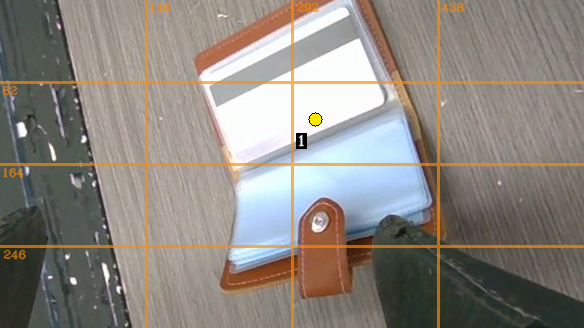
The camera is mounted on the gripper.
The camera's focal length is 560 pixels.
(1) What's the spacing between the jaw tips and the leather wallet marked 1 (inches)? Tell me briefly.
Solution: From the end effector fingertips to the leather wallet marked 1 it is 6.1 inches.
